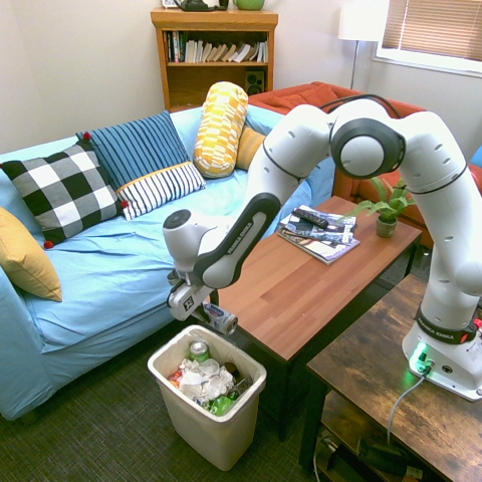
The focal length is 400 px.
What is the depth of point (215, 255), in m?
0.813
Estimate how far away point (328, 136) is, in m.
0.733
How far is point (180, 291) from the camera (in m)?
0.957
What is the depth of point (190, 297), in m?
0.980
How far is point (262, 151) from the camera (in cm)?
76.7
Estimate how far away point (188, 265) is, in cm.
92.5
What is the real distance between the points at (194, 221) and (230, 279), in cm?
15.4
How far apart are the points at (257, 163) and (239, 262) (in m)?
0.205
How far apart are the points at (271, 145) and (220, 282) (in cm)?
30.1
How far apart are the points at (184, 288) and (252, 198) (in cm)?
32.6
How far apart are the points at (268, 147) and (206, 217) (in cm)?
23.2
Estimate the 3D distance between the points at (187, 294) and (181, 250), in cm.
13.0
